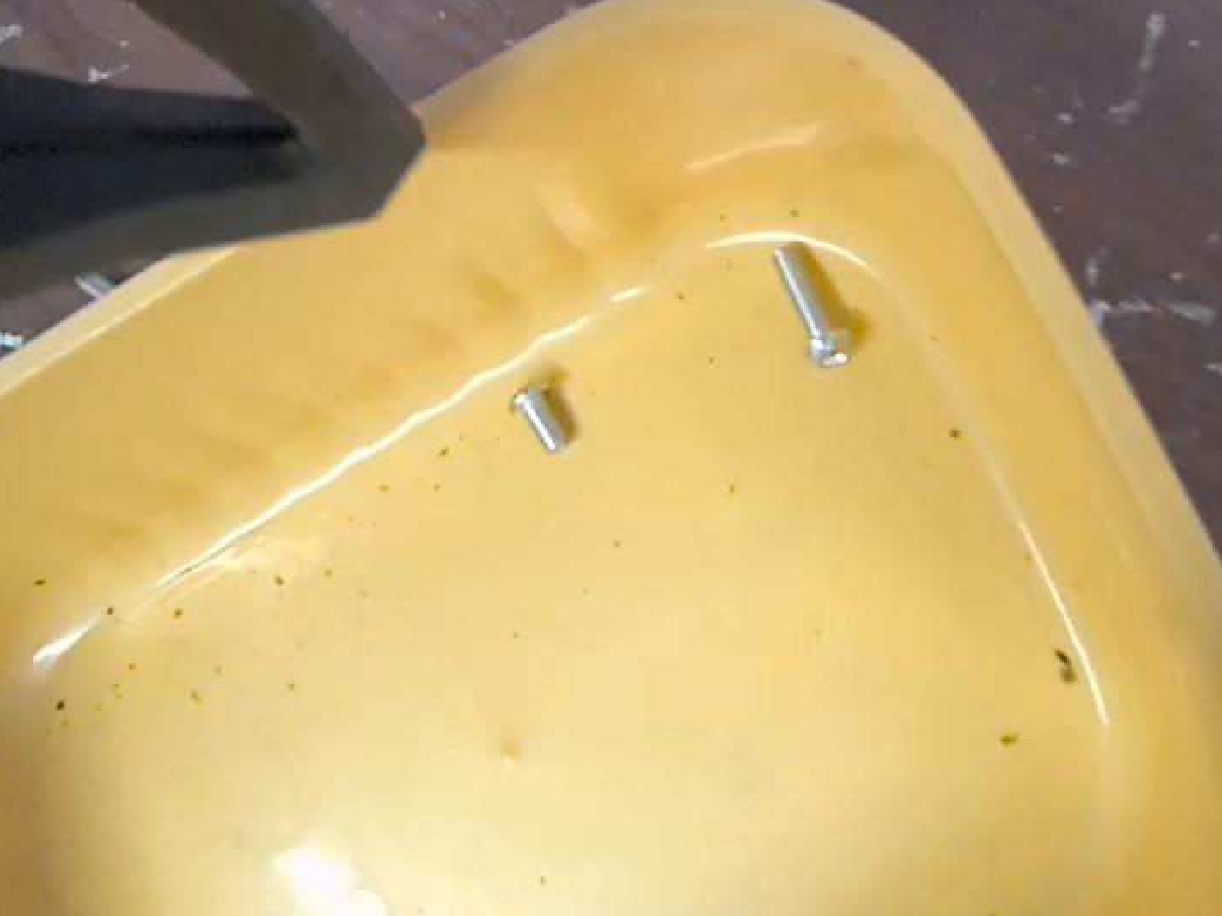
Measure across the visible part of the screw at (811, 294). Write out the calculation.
True span ≈ 2.4 cm
Opposite edges: (793, 245), (839, 365)
Span in pixels = √((839 - 793)² + (365 - 245)²) = 129 px
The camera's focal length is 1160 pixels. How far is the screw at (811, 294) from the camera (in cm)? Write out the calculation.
Distance = focal length · true span / span in pixels = 1160 · 2.4 / 129 = 21.6 cm
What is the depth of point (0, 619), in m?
0.235
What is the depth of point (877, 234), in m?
0.220
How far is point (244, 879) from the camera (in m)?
0.229
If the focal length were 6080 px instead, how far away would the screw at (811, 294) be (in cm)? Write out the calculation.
Distance = focal length · true span / span in pixels = 6080 · 2.4 / 129 = 113.1 cm
